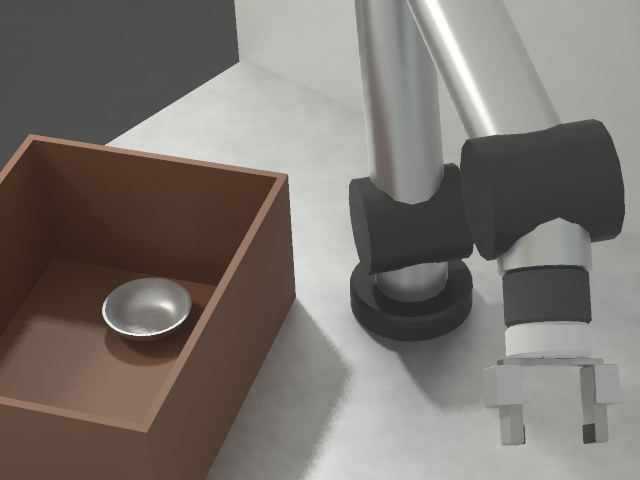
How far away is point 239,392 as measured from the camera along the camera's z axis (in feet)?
5.986

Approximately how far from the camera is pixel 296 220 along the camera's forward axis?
2.083 meters

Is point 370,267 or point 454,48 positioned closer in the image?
point 454,48

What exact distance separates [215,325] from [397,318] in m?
0.254

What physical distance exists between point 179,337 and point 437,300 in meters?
0.283

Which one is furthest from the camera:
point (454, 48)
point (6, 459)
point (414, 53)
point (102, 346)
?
point (102, 346)

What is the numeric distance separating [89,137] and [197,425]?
1.746m

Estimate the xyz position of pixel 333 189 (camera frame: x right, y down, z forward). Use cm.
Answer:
(1.6, -6.1, 212.8)

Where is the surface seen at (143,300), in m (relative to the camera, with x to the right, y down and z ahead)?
(-0.196, 0.067, 1.963)

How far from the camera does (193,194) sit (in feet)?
6.284

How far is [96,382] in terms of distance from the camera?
187.3cm

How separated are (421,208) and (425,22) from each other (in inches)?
12.06

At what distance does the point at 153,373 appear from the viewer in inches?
74.03

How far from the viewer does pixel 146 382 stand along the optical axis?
1870mm

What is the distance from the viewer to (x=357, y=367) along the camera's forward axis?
1.879 m

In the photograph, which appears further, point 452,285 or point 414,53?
point 452,285

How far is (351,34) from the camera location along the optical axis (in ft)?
7.194
